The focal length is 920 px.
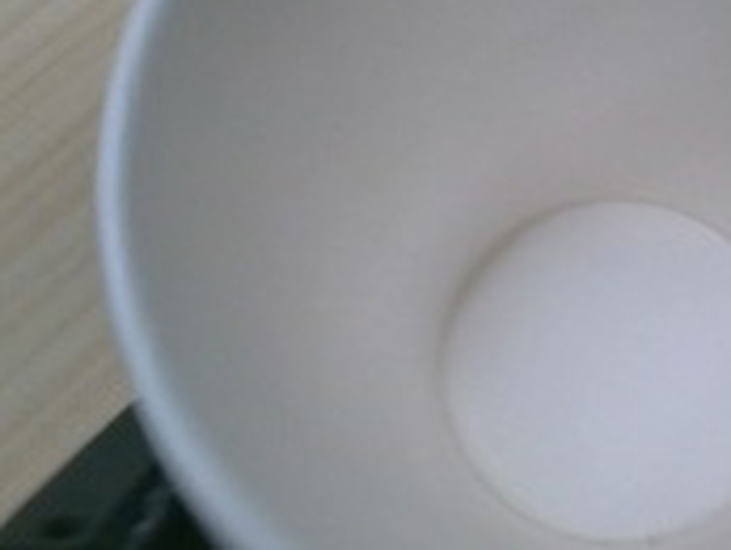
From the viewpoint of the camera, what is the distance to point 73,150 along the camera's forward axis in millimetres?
192

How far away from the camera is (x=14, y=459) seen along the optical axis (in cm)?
17.5

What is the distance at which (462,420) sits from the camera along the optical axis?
144mm

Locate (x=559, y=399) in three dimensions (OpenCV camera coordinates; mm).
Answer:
(31, 20, 143)

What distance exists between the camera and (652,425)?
0.138m

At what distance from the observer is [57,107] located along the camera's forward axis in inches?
7.72

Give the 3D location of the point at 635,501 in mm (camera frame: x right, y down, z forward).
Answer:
(41, 34, 134)

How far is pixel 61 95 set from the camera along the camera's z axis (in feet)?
0.646

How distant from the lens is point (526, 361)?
0.146 meters

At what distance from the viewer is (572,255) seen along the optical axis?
0.149 metres

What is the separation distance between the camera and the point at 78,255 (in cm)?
18.5
